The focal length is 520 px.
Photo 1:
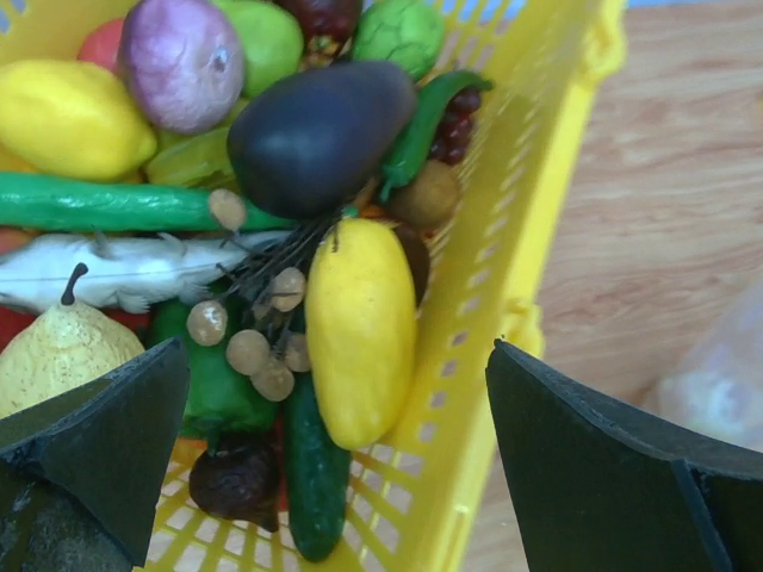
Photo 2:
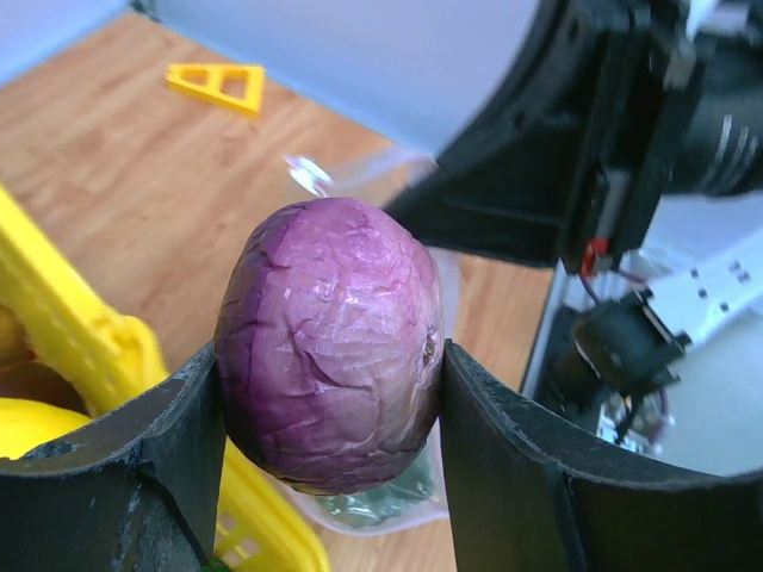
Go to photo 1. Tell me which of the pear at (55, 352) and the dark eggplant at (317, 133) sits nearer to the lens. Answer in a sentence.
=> The pear is nearer.
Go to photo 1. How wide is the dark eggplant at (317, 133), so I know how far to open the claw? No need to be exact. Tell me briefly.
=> Maybe 0.07 m.
